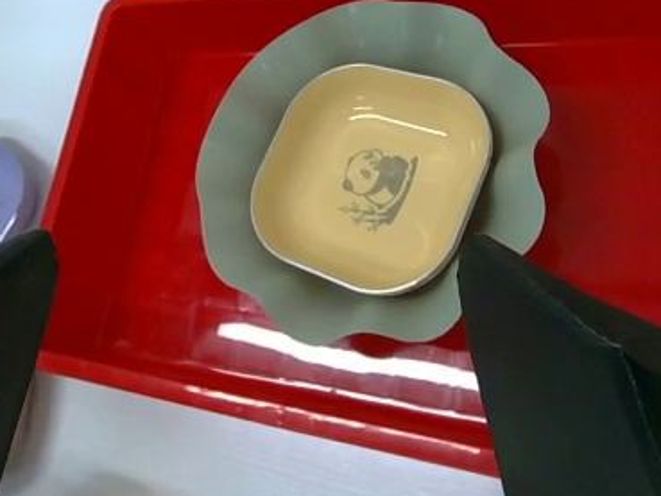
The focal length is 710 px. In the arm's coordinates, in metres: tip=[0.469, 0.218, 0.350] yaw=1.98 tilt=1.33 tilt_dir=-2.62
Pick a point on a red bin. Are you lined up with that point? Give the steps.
Red bin: at (642, 128)
Going straight down, the gripper lands at: (509, 395)
Offset right in the image ≈ 0.100 m
Offset up in the image ≈ 0.151 m
Image right, in the arm's axes = (cos(yaw), sin(yaw)) = (cos(1.98), sin(1.98)) = (-0.398, 0.917)
Image up, in the arm's axes = (-sin(yaw), cos(yaw)) = (-0.917, -0.398)
Move = offset right × image right + offset up × image up = 0.100 × (-0.398, 0.917) + 0.151 × (-0.917, -0.398) = (-0.178, 0.032) m
New position = tip + move = (0.469, 0.218) + (-0.178, 0.032) = (0.291, 0.250) m
Distance to move = √((-0.178)² + 0.032²) = 0.181 m
Lined up (within 0.02 m)? 0.181 ≥ 0.02, so no
